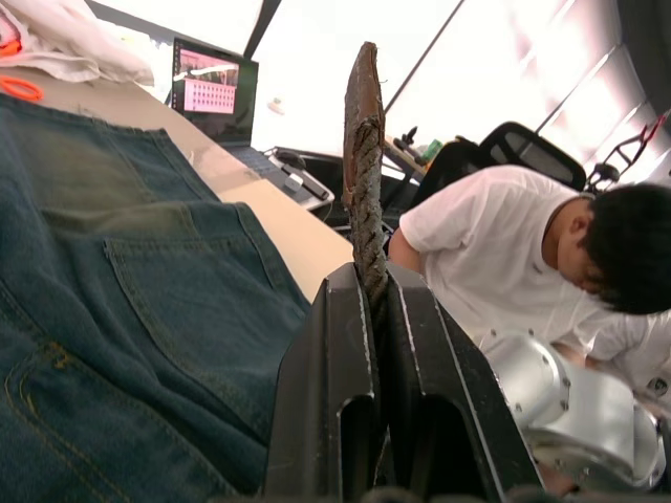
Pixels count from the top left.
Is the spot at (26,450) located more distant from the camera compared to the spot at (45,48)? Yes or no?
no
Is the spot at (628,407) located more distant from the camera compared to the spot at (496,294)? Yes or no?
no
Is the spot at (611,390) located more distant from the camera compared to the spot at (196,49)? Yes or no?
no
